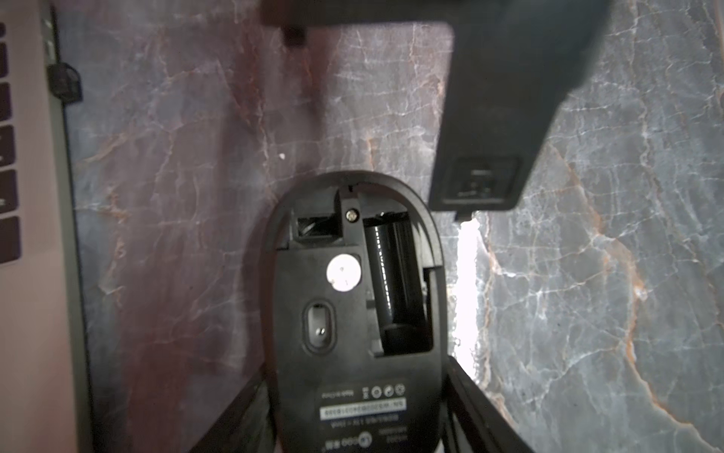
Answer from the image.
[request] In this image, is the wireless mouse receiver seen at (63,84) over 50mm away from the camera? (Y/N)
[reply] Y
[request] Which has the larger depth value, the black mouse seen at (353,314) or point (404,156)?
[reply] point (404,156)
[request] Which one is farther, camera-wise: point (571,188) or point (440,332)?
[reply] point (571,188)
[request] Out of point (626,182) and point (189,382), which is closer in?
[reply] point (189,382)
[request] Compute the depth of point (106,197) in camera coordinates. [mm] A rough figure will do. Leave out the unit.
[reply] 110
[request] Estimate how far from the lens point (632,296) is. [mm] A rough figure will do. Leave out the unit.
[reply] 113
